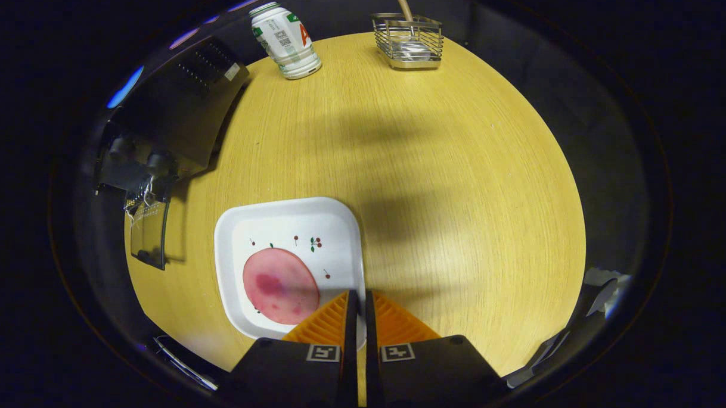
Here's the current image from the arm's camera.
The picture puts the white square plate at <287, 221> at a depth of 16.9 cm.
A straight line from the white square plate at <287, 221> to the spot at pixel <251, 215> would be 4.2 cm long.
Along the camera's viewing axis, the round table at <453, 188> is 15.8 cm out.
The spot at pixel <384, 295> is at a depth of 14.6 cm.
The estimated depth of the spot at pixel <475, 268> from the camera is 13.8 cm.
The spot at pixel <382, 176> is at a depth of 17.0 cm.
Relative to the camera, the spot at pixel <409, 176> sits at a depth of 16.6 cm.
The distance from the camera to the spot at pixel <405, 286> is 14.5 cm.
